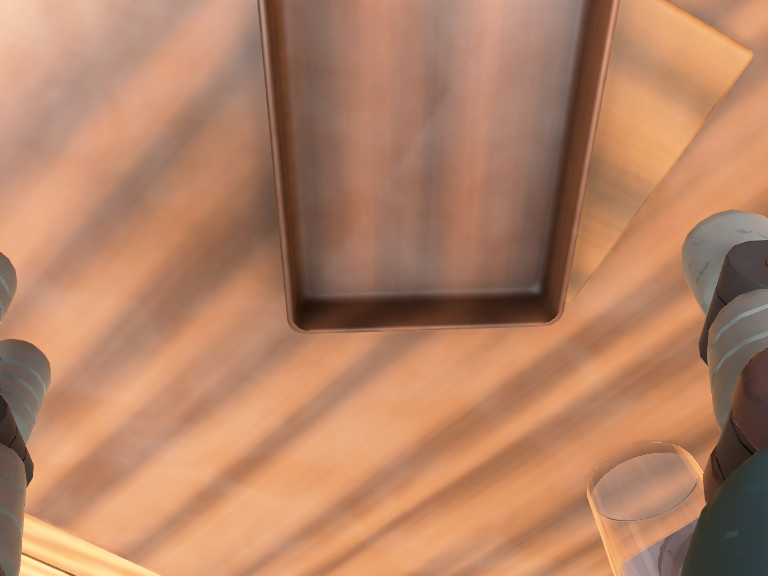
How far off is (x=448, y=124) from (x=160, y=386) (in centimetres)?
19.6

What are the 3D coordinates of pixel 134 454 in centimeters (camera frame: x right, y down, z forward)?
(-13.7, 9.1, 35.3)

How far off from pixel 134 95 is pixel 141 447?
19.3 centimetres

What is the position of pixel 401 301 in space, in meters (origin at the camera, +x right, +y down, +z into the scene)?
(0.008, 0.006, 0.295)

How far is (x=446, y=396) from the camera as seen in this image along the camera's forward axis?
344mm

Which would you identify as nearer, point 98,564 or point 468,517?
point 468,517

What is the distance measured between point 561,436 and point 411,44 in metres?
0.23

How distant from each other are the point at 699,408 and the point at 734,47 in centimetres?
19.9

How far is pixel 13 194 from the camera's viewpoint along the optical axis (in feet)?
0.89

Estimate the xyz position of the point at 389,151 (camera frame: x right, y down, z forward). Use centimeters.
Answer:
(0.2, -5.5, 26.1)

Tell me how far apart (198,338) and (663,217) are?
0.23 metres

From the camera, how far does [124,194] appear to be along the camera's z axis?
0.27 m

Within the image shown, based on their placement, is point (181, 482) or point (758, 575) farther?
point (181, 482)

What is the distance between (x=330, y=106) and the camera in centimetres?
25.0

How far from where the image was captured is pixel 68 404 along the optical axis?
33.2cm

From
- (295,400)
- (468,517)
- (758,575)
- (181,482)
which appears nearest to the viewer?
(758,575)

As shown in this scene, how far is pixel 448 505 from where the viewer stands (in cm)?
39.1

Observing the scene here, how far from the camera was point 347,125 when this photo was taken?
0.833 feet

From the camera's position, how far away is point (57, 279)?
29.3cm

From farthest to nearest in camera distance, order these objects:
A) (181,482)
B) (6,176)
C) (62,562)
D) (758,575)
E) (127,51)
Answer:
(62,562) > (181,482) > (6,176) > (127,51) > (758,575)

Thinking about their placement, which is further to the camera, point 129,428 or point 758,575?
point 129,428

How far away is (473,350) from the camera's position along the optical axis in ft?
1.08

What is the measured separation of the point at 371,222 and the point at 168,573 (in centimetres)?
28.1
